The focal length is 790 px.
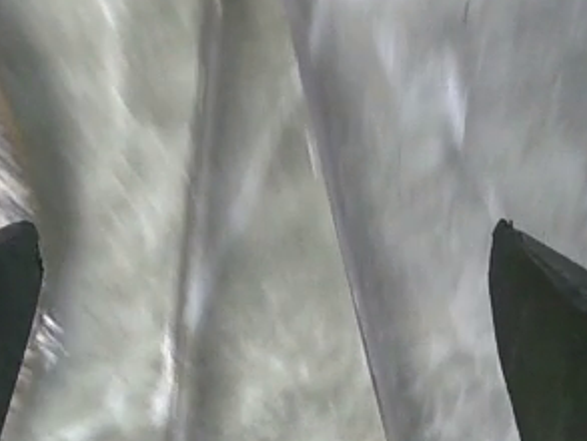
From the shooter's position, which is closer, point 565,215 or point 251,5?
point 251,5

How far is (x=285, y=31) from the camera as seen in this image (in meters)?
0.250

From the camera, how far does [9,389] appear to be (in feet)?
0.453

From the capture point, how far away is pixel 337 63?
0.835ft

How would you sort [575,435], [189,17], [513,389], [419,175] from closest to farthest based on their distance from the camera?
[575,435], [513,389], [189,17], [419,175]

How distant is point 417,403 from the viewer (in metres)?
0.293

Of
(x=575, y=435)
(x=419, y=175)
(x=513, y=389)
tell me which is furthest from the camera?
(x=419, y=175)

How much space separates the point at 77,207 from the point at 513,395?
0.166 meters

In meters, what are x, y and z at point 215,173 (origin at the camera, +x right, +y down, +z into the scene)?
(-0.026, -0.016, 0.260)

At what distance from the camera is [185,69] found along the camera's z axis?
0.249 metres

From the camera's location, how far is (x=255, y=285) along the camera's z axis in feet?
0.894

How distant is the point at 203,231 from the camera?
0.869 feet

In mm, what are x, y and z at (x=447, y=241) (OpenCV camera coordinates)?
(53, 7, 277)

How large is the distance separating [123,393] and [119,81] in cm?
10.8

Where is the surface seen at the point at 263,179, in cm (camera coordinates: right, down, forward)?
(-1.0, -1.4, 26.3)

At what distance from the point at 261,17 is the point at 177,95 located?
0.121 ft

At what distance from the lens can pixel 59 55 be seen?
243mm

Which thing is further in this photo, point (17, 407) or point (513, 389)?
point (17, 407)

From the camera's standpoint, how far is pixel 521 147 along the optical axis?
0.270 metres

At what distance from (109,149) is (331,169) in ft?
0.241

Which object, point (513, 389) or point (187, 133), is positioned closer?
point (513, 389)
